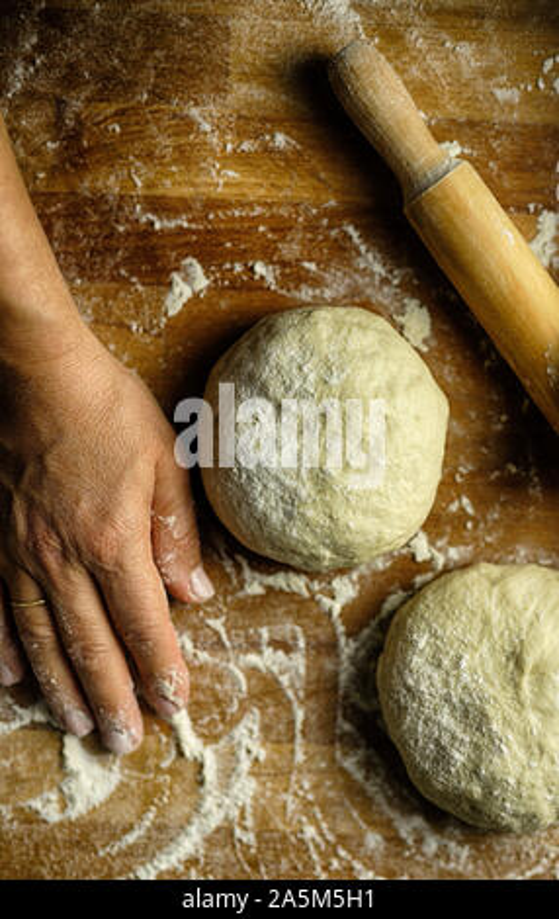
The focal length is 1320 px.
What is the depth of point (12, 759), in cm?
78.7
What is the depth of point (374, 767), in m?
0.776
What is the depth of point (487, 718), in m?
0.726
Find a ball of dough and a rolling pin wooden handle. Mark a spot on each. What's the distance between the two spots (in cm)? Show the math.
Ball of dough: pixel (321, 491), depth ~ 72.8 cm
Rolling pin wooden handle: pixel (387, 116), depth ~ 73.4 cm
Difference in the image plane ~ 21.2 cm
Depth difference = 73.4 - 72.8 = 0.6 cm
Distance = sqrt(difference in the image plane**2 + depth difference**2) = sqrt(21.2**2 + 0.6**2) = 21.2 cm
